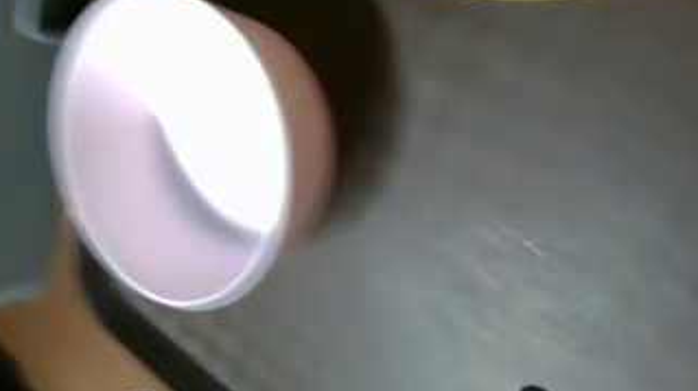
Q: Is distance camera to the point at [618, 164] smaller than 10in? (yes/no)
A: Yes
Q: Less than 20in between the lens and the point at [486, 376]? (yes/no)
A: Yes
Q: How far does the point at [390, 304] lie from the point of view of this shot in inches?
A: 10.8in
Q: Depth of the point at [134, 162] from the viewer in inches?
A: 12.1in
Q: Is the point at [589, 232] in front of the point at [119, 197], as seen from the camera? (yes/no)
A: Yes
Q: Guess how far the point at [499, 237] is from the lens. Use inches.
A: 9.7in
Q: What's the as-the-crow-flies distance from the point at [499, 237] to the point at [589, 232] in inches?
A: 1.2in
